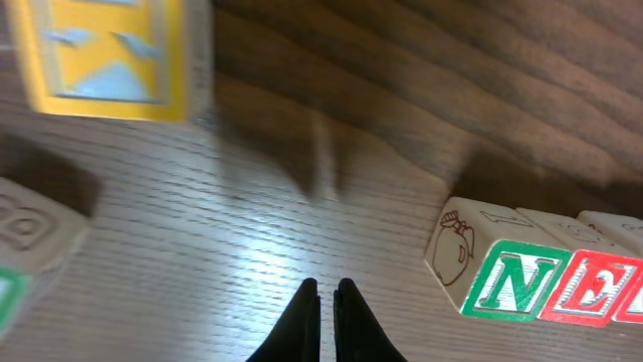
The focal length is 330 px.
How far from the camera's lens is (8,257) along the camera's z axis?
8.3cm

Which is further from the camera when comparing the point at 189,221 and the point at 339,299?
the point at 189,221

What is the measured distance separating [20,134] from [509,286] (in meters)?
0.157

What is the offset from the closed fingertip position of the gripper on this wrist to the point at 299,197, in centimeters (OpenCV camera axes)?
(-0.8, -2.8, 2.0)

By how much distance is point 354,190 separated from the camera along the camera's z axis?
11.7cm

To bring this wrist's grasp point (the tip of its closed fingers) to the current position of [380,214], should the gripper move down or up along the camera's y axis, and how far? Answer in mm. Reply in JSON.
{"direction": "up", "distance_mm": 21}

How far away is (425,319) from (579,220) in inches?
3.00

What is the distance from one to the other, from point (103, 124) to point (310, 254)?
8.1cm

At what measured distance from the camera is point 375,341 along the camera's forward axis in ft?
0.197

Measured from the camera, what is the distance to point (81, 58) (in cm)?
6.5

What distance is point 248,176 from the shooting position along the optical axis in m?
0.110

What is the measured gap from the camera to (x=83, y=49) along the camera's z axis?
0.065 metres

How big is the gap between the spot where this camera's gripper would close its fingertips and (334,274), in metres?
0.035

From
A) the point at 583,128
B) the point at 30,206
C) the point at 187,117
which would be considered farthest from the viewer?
the point at 583,128

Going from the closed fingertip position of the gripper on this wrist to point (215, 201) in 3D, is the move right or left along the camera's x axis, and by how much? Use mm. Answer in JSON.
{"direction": "left", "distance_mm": 36}

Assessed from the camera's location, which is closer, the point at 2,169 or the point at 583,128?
the point at 2,169

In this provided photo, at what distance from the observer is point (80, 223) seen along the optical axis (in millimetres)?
106

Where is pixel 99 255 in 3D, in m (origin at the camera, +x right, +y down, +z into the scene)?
(-0.079, 0.026, 0.114)

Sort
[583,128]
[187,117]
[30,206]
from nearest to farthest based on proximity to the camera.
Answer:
1. [187,117]
2. [30,206]
3. [583,128]

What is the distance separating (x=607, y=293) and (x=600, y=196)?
43mm

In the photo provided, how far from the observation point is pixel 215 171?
0.355 feet

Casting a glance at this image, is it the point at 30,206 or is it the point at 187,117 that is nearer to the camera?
the point at 187,117

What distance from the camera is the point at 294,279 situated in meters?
0.128

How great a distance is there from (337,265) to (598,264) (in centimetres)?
8.7

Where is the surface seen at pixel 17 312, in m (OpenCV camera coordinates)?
(-0.083, 0.035, 0.088)

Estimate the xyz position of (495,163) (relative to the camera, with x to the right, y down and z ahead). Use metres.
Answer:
(0.064, -0.007, 0.121)

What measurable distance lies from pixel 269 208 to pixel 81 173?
0.061 metres
